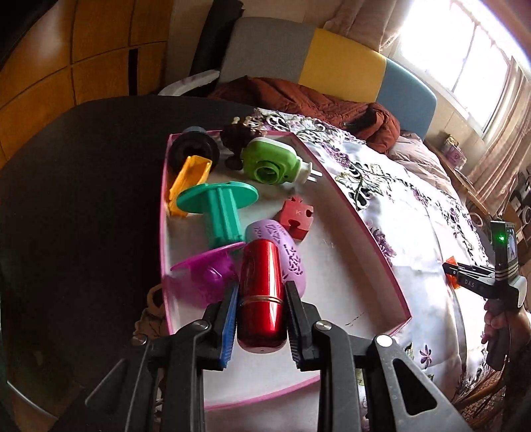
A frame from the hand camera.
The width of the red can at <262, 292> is 2.4 cm.
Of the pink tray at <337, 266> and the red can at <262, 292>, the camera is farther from the pink tray.
